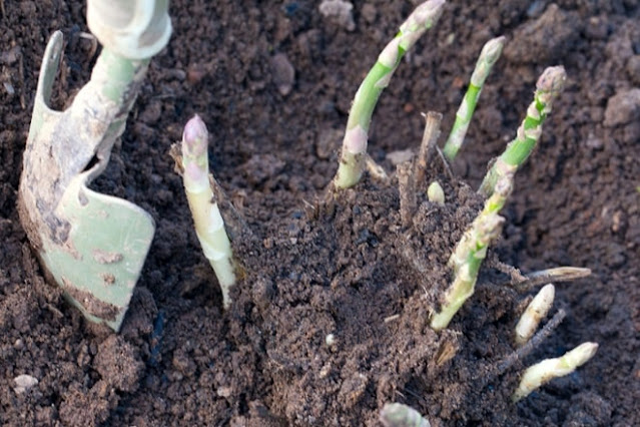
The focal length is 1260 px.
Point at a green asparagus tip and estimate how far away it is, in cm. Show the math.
Location: (195, 137)
Opposite edges: (193, 156), (196, 114)
Apparent size = sqrt((196 - 193)**2 + (156 - 114)**2) = 42 px
Actual size ~ 2.0 cm
Depth = focal length * actual size / apparent size = 1260 * 2.0 / 42 = 60.0 cm
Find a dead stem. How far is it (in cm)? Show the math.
Location: (550, 277)
Opposite edges: (509, 284), (590, 270)
Apparent size = sqrt((590 - 509)**2 + (284 - 270)**2) = 82 px
Actual size ~ 4.4 cm
Depth = focal length * actual size / apparent size = 1260 * 4.4 / 82 = 67.6 cm
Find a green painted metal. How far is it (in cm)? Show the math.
Location: (65, 197)
Opposite edges: (61, 33), (91, 320)
Apparent size = sqrt((91 - 61)**2 + (320 - 33)**2) = 289 px
Actual size ~ 14.3 cm
Depth = focal length * actual size / apparent size = 1260 * 14.3 / 289 = 62.3 cm
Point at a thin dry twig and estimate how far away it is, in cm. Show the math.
Location: (427, 145)
Opposite edges: (418, 186), (435, 111)
Apparent size = sqrt((435 - 418)**2 + (186 - 111)**2) = 77 px
Actual size ~ 4.2 cm
Depth = focal length * actual size / apparent size = 1260 * 4.2 / 77 = 68.7 cm
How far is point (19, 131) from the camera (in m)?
0.687
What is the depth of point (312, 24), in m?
0.862
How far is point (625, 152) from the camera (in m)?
0.814
